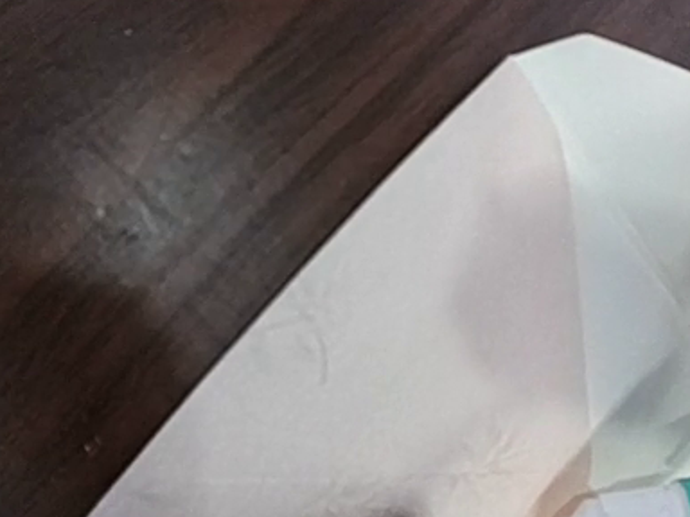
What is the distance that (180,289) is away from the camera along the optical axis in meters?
0.087

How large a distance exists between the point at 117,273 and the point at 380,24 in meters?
0.062

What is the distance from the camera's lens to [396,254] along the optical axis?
0.326 ft

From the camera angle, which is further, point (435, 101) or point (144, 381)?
point (435, 101)

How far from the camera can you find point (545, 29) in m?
0.117

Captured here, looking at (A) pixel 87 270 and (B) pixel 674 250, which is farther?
(B) pixel 674 250

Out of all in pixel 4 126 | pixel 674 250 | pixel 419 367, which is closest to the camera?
pixel 4 126

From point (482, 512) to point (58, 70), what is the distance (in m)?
0.102

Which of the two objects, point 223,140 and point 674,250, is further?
point 674,250

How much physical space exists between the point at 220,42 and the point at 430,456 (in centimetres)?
7.7

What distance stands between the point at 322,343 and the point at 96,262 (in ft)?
0.120

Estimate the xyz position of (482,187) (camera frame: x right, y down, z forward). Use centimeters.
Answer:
(2.5, -1.3, 10.7)

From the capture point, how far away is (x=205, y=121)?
90 mm

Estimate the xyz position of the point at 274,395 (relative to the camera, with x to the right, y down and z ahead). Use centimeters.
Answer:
(-1.1, 2.1, 9.0)

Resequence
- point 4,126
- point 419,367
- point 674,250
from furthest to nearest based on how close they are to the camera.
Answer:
point 674,250 > point 419,367 > point 4,126

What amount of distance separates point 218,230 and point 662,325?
9.6 cm

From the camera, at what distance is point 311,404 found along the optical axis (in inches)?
3.63

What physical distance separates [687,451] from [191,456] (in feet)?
0.360

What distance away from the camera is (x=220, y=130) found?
0.091 m

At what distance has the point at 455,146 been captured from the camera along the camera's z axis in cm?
10.5

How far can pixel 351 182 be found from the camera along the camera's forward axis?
98 millimetres

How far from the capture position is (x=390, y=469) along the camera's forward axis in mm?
96

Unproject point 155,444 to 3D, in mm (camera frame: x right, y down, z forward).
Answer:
(-28, 27, 83)
